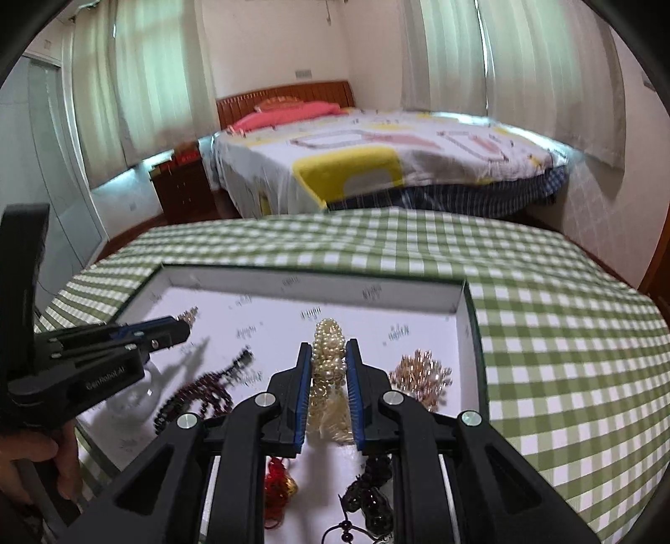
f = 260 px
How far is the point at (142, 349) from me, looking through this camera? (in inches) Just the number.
4.8
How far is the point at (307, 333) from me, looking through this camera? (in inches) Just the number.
8.1
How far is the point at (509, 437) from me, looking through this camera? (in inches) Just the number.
4.5
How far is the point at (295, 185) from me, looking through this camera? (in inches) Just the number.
16.0
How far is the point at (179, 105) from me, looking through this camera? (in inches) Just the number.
59.4
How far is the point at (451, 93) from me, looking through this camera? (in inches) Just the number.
45.2
